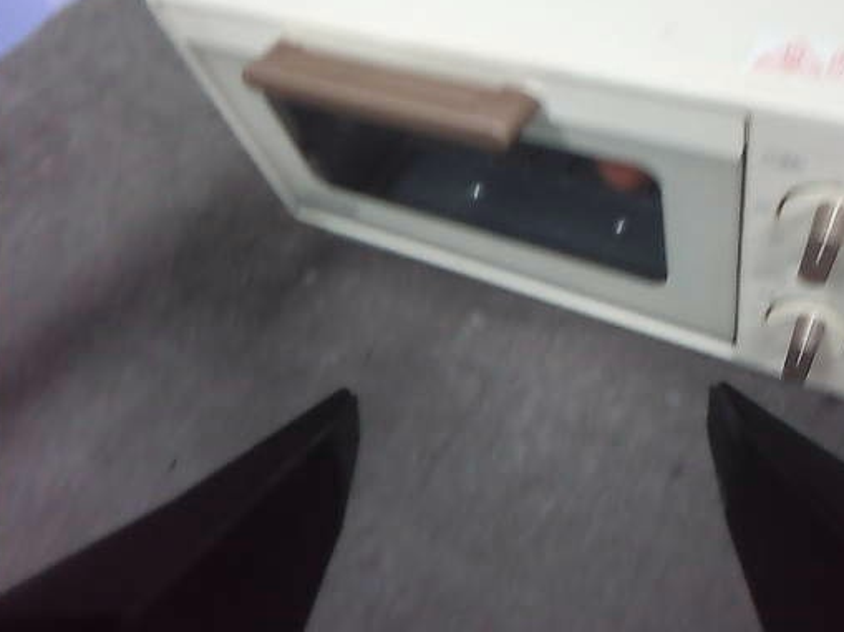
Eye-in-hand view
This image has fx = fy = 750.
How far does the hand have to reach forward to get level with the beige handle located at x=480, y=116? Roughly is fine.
approximately 17 centimeters
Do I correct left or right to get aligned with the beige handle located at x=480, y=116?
left
